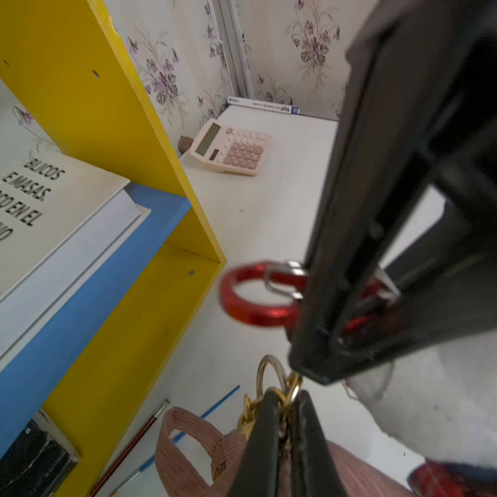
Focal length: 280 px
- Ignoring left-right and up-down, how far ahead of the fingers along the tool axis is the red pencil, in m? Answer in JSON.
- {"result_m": 0.120}
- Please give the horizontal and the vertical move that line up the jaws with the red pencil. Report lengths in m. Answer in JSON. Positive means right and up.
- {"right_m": -0.178, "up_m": -0.242}
